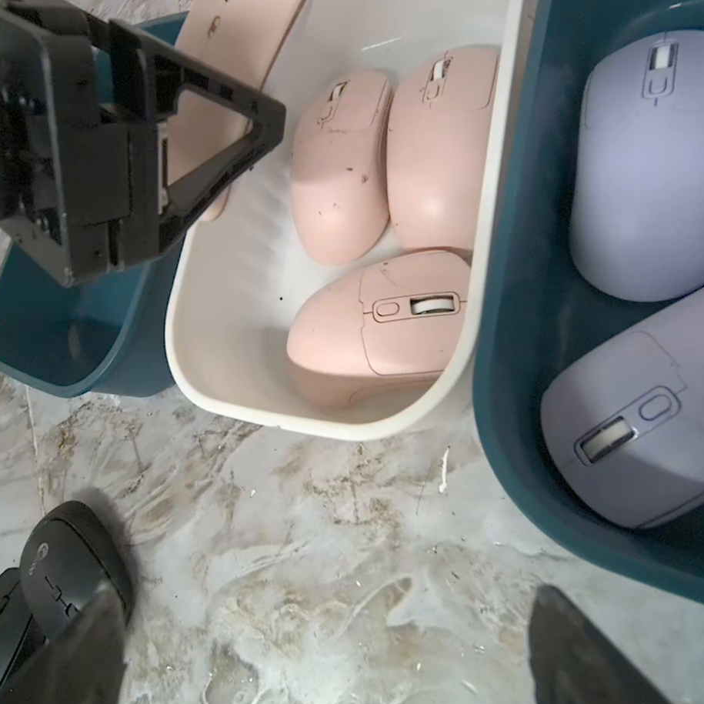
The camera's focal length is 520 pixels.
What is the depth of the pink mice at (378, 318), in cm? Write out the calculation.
Physical size ≈ 5.6 cm
Edges: (365, 268), (397, 388)
Apparent size = √((397 - 365)² + (388 - 268)²) = 124 px
Depth = focal length · physical size / apparent size = 520 · 5.6 / 124 = 23.5 cm
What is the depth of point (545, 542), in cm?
21.0
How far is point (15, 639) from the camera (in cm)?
32.5
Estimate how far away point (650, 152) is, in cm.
19.5
